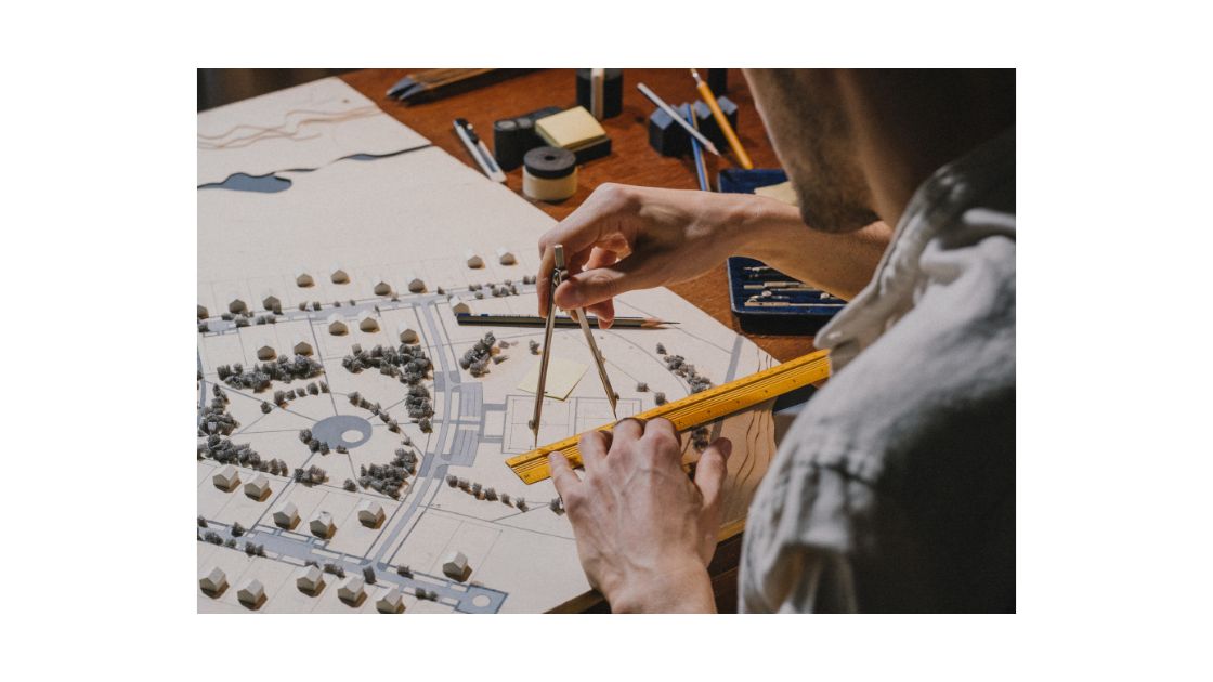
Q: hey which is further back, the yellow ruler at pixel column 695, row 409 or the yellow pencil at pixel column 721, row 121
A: The yellow pencil
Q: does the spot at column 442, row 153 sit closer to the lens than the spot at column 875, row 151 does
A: No
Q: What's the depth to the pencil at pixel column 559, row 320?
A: 4.2 feet
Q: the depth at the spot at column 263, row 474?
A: 3.9 feet
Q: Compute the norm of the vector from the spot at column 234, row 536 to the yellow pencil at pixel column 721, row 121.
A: 2.0 feet
